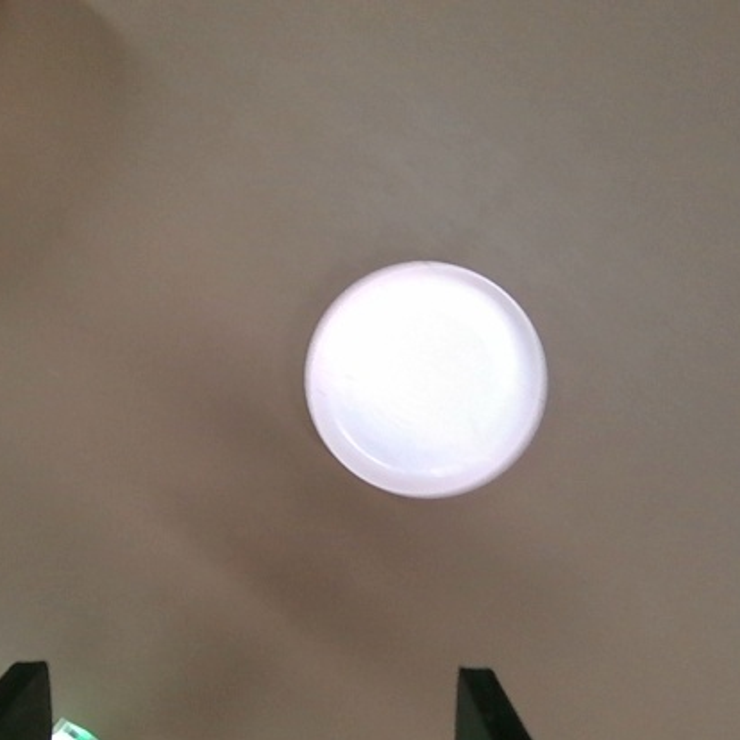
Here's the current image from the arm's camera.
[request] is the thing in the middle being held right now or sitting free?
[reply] sitting free
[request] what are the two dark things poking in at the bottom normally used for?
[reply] gripping and picking things up
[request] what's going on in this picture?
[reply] a bright white round object sits on a plain brownish surface, with two dark fingertips and a bit of something glowing green at the bottom edge.
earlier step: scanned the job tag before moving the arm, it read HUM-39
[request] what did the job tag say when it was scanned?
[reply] the job tag read HUM-39.
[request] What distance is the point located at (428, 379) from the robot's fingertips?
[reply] 426 mm
